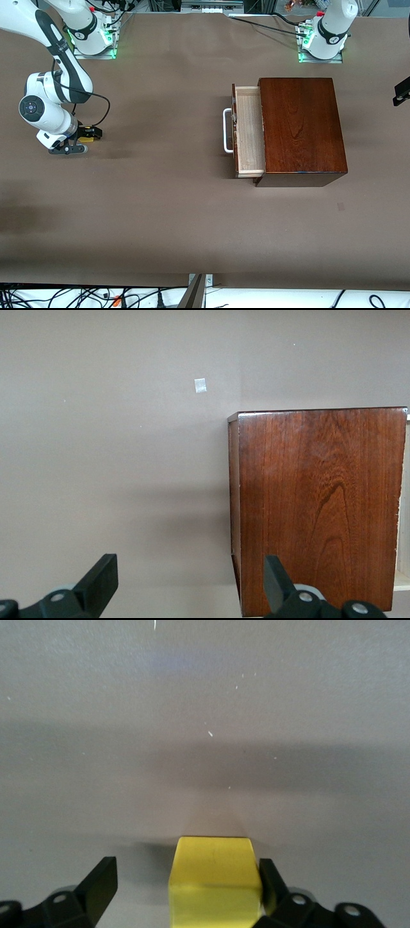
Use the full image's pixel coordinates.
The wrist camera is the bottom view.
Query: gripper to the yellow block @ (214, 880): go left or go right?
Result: Confirmed: right.
